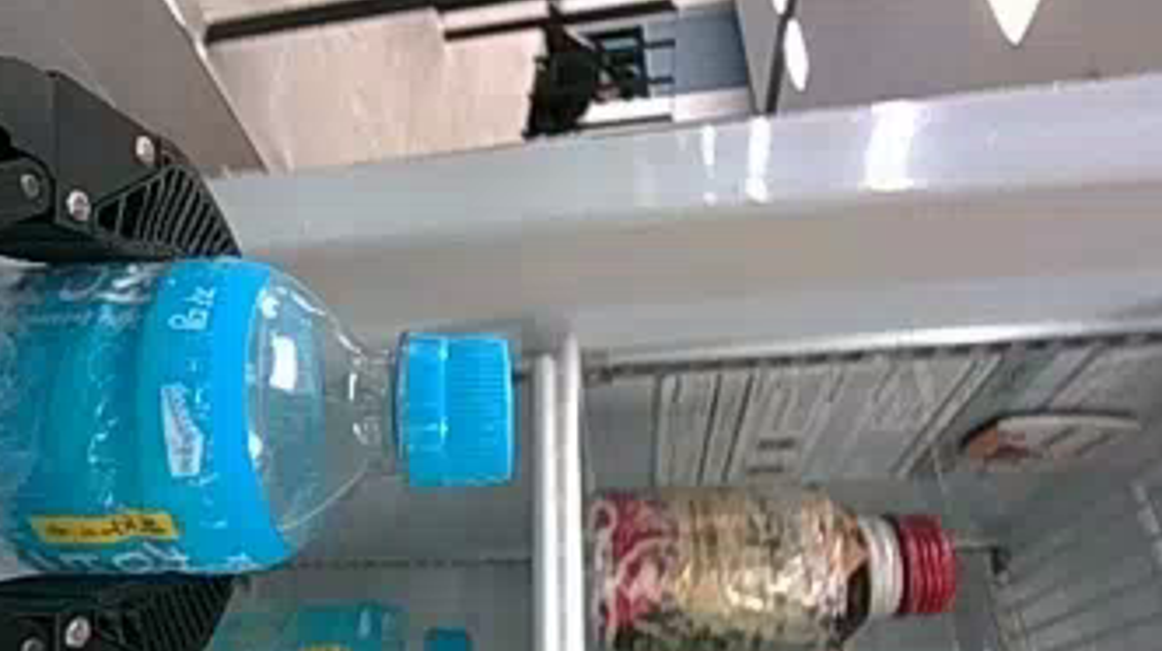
If the blue-capped bottle at (131,418) and the cap at (456,397) were packed in a box in reverse order from how the photo shows them, which side would the cap at (456,397) be on, left or right?
left
From the camera's view, does putting your hand on the right side of the cap at (456,397) and pushing move the cap at (456,397) toward the blue-capped bottle at (131,418)?
yes
In a 1x2 grid whose cells are indexed by increasing x, which cell contains the fridge at (792,292), column 0 or column 1?
column 1
Which side of the image centre is crowded by the fridge at (792,292), right or left?
right
